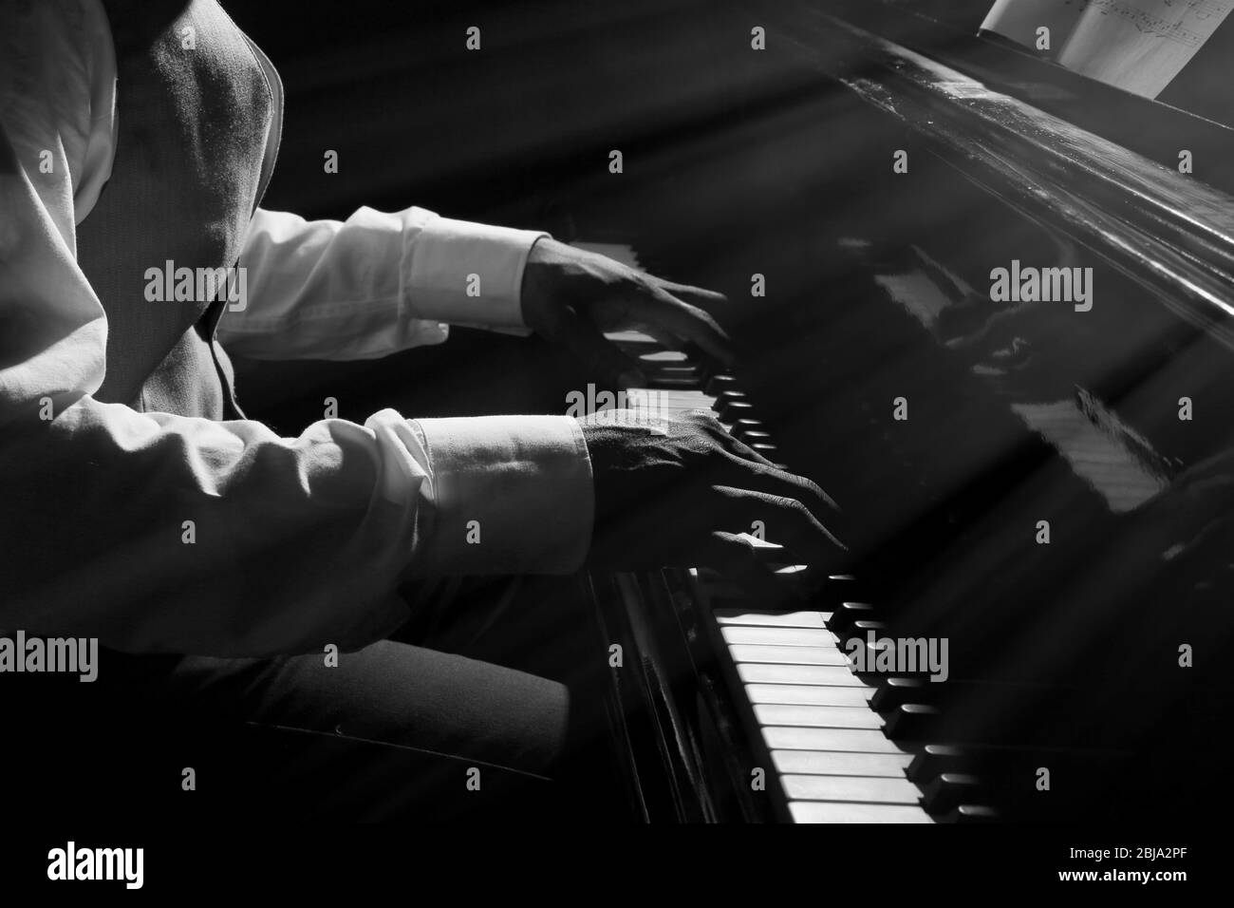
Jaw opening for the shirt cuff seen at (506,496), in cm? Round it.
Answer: 12 cm.
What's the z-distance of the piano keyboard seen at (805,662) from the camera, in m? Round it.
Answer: 1.34 m.
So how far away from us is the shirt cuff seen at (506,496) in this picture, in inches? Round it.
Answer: 50 in.
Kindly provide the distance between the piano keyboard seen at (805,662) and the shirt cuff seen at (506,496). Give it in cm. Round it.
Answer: 28 cm.
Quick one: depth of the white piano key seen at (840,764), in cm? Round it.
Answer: 123 cm.
